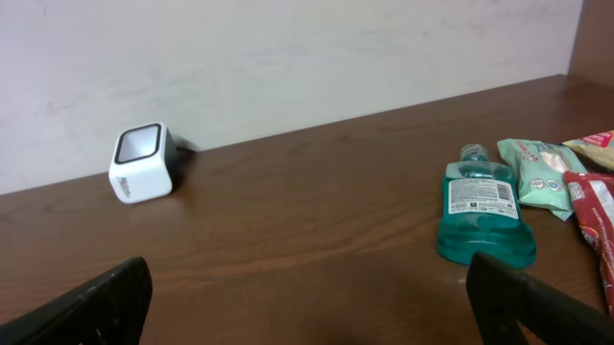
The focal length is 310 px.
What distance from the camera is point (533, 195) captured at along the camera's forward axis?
1.032 ft

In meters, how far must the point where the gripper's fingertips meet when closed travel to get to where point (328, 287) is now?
0.21

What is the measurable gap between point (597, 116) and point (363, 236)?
405mm

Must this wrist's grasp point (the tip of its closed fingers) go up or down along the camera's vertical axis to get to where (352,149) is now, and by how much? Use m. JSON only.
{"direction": "up", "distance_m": 0.071}

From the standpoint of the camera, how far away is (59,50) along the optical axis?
0.52m

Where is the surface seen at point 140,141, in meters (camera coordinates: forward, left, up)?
(0.510, 0.269, 0.049)

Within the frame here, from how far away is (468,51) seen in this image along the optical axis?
567 mm

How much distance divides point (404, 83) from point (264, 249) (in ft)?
1.37

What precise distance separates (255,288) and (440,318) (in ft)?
0.55

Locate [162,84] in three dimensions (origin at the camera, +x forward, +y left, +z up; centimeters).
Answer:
(55.4, 25.3, 15.5)

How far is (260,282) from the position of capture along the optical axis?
315 mm

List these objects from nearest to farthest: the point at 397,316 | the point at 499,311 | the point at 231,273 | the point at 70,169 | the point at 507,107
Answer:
the point at 499,311 → the point at 397,316 → the point at 231,273 → the point at 507,107 → the point at 70,169

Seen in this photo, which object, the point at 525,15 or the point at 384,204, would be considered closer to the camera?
the point at 384,204

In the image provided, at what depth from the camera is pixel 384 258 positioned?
12.12 inches

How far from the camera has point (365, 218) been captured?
1.189ft

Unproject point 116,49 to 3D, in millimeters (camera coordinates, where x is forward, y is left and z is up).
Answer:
(522, 317, 206)

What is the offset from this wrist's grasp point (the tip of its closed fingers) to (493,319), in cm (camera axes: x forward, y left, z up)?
(-0.8, -5.4, -0.7)

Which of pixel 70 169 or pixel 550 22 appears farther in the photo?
pixel 70 169

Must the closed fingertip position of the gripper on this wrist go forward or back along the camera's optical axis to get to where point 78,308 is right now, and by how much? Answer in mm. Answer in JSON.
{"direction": "back", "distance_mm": 31}

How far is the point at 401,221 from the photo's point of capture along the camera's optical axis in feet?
1.13

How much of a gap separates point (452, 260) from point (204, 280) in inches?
9.83

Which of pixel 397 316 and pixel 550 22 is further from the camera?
pixel 550 22

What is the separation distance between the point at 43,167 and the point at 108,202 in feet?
0.74

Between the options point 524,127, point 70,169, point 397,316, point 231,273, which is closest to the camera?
point 397,316

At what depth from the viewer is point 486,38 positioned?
558 mm

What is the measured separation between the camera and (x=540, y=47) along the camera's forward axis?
0.57m

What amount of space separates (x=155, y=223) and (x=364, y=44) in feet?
1.47
